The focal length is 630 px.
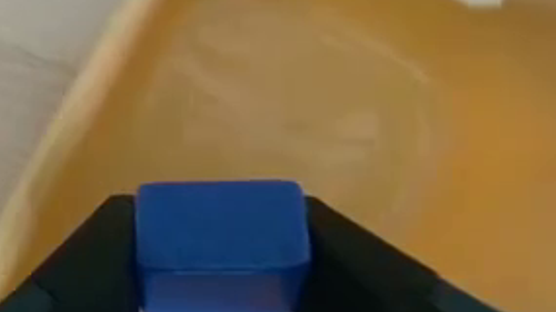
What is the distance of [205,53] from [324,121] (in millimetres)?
37

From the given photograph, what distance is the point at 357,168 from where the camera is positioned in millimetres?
178

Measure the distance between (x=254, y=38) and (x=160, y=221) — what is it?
94 mm

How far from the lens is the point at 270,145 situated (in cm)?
17.2

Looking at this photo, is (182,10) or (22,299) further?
(182,10)

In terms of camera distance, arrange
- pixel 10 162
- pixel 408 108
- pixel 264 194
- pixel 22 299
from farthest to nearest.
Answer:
pixel 408 108 > pixel 10 162 > pixel 264 194 > pixel 22 299

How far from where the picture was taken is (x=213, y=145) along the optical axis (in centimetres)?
16.7

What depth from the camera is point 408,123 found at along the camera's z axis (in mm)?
180

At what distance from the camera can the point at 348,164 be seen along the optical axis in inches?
6.98

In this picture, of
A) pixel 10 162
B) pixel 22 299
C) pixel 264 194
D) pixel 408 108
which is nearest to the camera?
pixel 22 299

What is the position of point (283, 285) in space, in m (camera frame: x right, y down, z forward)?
(0.000, 0.018, 0.090)

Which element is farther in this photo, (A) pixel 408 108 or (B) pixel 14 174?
(A) pixel 408 108

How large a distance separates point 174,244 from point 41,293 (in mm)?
20

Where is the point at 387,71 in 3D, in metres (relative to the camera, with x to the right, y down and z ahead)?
(0.028, -0.023, 0.177)

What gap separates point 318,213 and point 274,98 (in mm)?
76

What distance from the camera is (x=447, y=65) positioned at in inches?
6.90

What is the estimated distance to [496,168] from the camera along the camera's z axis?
0.557 ft

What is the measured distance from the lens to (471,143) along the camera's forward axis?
176mm

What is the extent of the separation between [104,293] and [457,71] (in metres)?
0.128

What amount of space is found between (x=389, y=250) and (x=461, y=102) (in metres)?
0.100

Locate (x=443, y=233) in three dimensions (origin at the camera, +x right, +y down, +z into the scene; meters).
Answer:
(0.041, 0.019, 0.174)

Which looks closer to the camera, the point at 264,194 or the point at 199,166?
the point at 264,194

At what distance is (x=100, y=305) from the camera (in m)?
0.068
